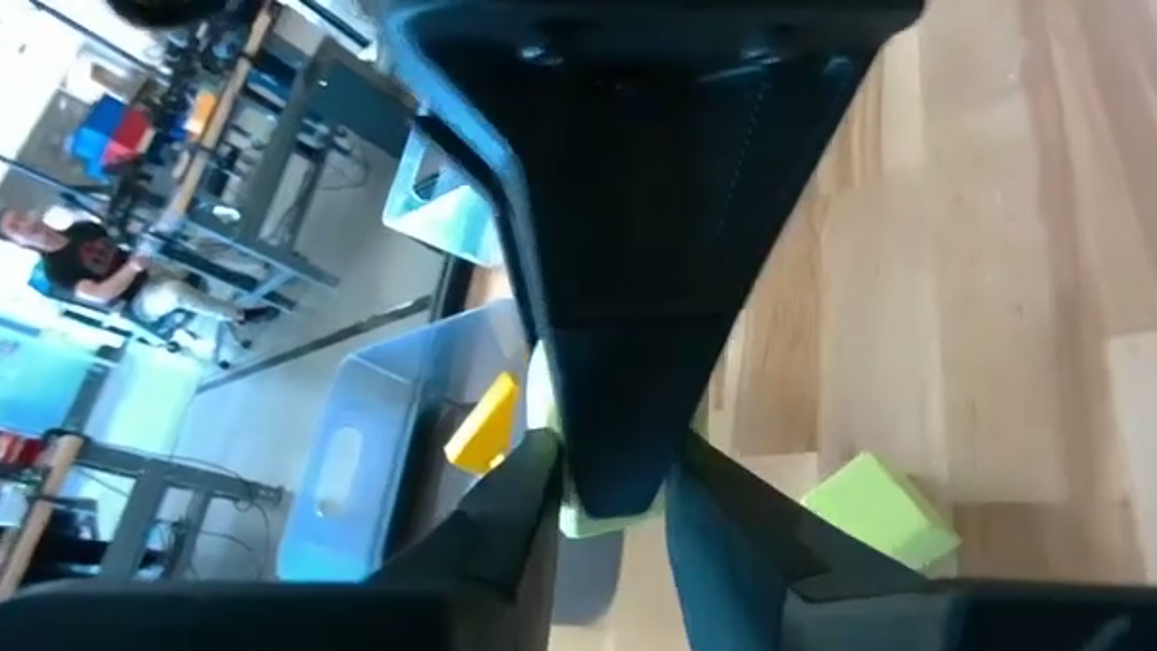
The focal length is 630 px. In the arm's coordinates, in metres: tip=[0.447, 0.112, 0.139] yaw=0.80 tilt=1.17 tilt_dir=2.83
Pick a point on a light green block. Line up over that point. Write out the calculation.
Light green block: pixel (866, 499)
Going straight down, the gripper lands at: (940, 604)
Gap right in the picture ≈ -0.002 m
Gap up in the picture ≈ 0.027 m
Picture right, in the arm's axes = (cos(yaw), sin(yaw)) = (cos(0.80), sin(0.80)) = (0.697, 0.717)
Picture up, in the arm's axes = (-sin(yaw), cos(yaw)) = (-0.717, 0.697)
Move = gap right × picture right + gap up × picture up = -0.002 × (0.697, 0.717) + 0.027 × (-0.717, 0.697) = (-0.021, 0.017) m
New position = tip + move = (0.447, 0.112) + (-0.021, 0.017) = (0.426, 0.129) m
Length of the move = √((-0.021)² + 0.017²) = 0.027 m
Lined up to begin with (within 0.02 m)? 0.027 ≥ 0.02, so no
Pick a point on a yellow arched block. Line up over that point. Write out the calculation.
Yellow arched block: pixel (474, 451)
Going straight down, the gripper lands at: (940, 604)
Gap right in the picture ≈ -0.201 m
Gap up in the picture ≈ 0.113 m
Picture right, in the arm's axes = (cos(yaw), sin(yaw)) = (cos(0.80), sin(0.80)) = (0.697, 0.717)
Picture up, in the arm's axes = (-sin(yaw), cos(yaw)) = (-0.717, 0.697)
Move = gap right × picture right + gap up × picture up = -0.201 × (0.697, 0.717) + 0.113 × (-0.717, 0.697) = (-0.221, -0.065) m
New position = tip + move = (0.447, 0.112) + (-0.221, -0.065) = (0.226, 0.047) m
Length of the move = √((-0.221)² + (-0.065)²) = 0.230 m
Lined up to begin with (within 0.02 m)? 0.230 ≥ 0.02, so no
